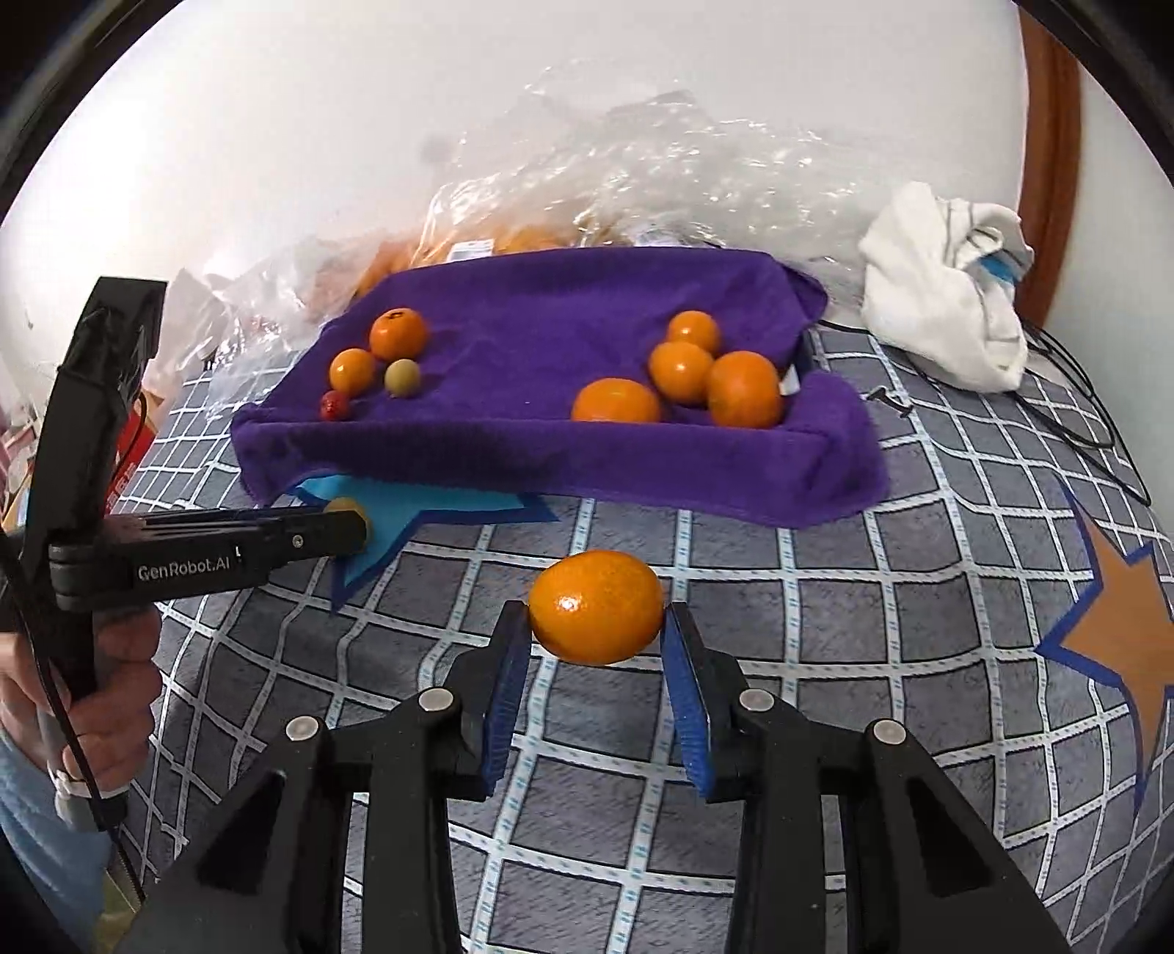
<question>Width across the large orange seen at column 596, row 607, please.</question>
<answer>1.3 inches</answer>
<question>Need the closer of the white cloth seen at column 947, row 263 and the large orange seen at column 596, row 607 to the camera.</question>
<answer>the large orange</answer>
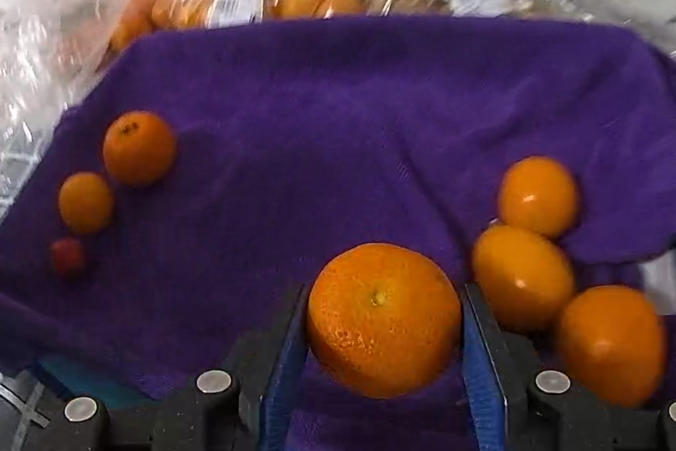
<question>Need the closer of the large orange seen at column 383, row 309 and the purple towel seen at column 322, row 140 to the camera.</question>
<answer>the large orange</answer>
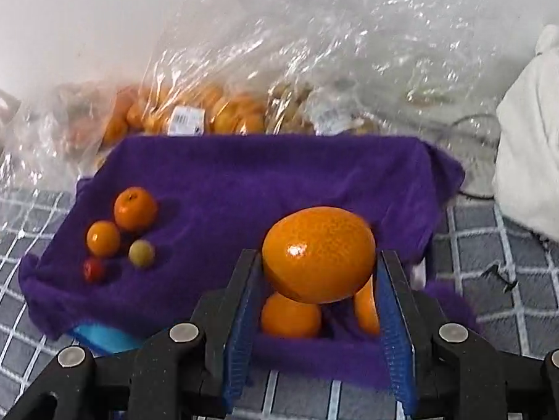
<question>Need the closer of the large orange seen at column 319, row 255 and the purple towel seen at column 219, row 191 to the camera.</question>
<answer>the large orange</answer>
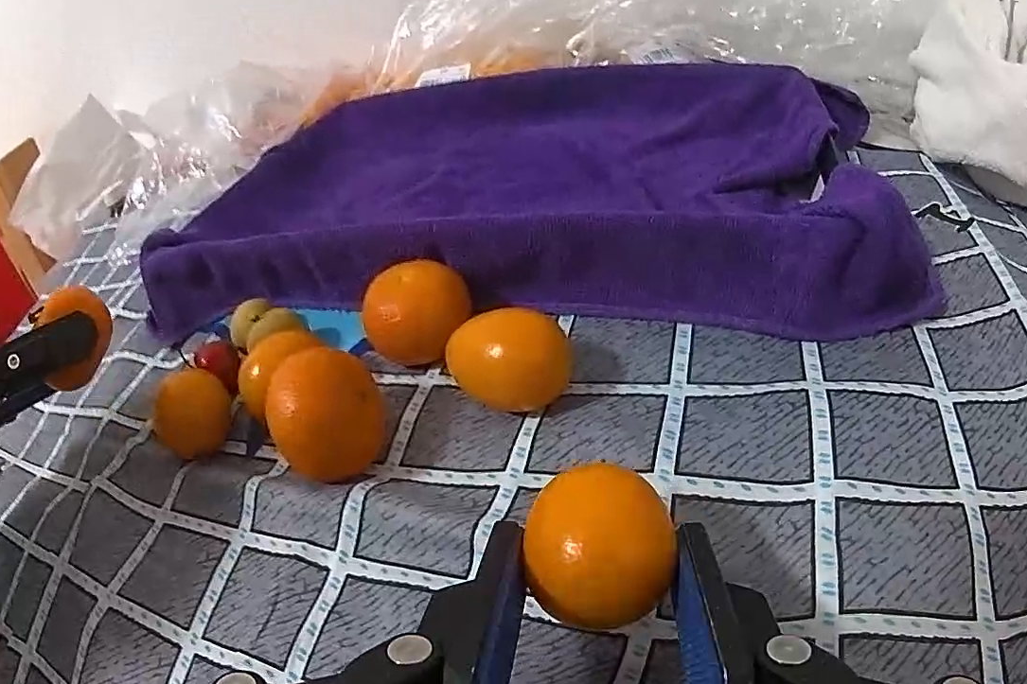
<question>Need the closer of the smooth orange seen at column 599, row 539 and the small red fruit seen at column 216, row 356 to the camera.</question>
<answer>the smooth orange</answer>
